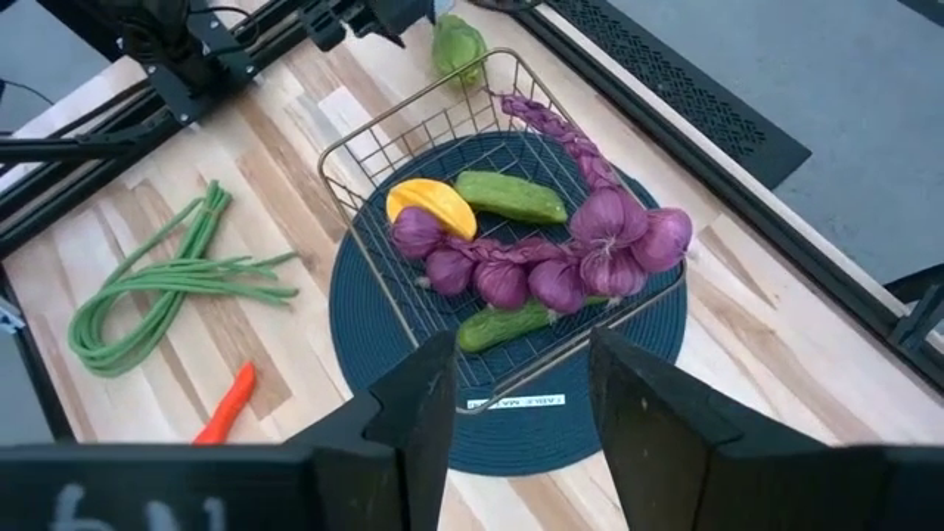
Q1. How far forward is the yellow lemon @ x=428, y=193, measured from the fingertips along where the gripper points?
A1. ~401 millimeters

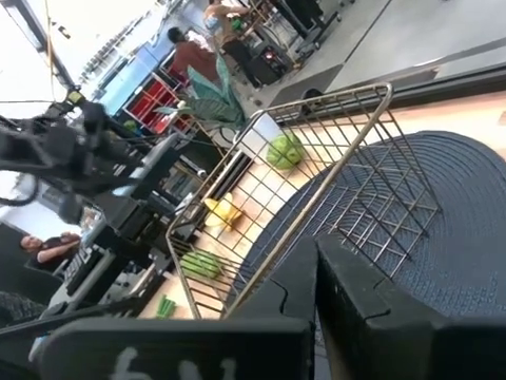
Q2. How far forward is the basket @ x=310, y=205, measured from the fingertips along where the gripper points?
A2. ~104 millimeters

